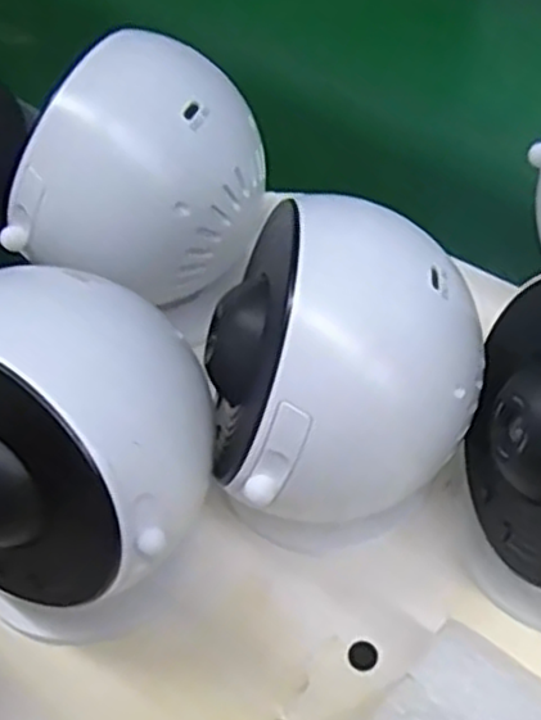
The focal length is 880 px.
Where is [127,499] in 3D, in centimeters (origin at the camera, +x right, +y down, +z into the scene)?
(-4.0, 4.0, 25.1)

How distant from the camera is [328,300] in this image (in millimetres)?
257

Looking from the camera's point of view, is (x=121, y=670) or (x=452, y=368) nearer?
(x=452, y=368)

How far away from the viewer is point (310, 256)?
259 mm

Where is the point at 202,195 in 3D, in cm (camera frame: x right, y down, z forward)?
(-2.5, -6.2, 33.4)

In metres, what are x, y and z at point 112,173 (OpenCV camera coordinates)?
(-0.058, -0.069, 0.331)

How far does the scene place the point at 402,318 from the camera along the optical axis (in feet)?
0.861

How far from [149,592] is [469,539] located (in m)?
0.123

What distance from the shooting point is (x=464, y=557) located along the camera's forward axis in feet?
1.064

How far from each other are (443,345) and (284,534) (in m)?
0.112

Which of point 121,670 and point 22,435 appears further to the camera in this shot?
point 121,670

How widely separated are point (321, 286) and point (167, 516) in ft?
0.269

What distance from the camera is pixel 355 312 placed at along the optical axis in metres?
0.259

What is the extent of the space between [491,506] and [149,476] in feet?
0.386

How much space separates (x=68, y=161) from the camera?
1.075ft

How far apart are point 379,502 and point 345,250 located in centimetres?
8.5

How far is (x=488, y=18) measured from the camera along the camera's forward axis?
127.8 cm

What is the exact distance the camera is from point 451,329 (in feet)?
0.879

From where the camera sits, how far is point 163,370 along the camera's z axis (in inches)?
10.30
